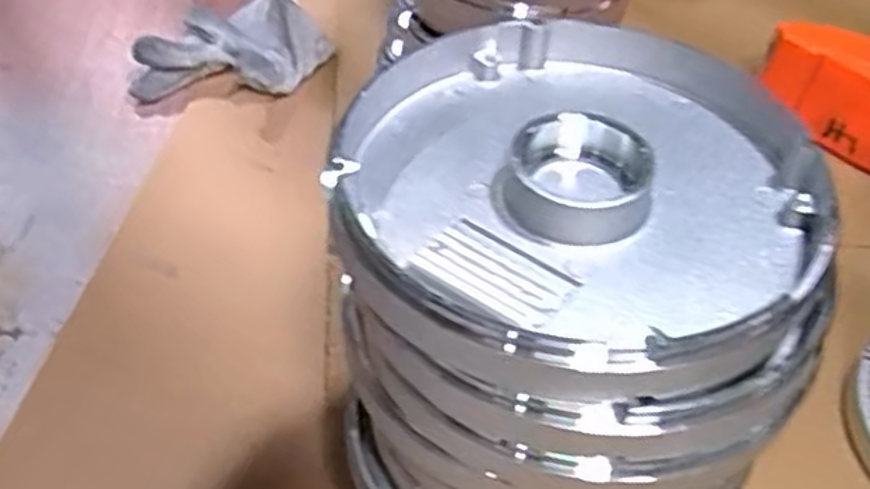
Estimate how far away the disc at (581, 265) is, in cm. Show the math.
Opposite edges: (329, 207), (836, 207)
True size ~ 14.1 cm
Size in pixels = 836 - 329 = 507 px
Focal length ~ 880 px
Depth = focal length * true size / size in pixels = 880 * 14.1 / 507 = 24.5 cm
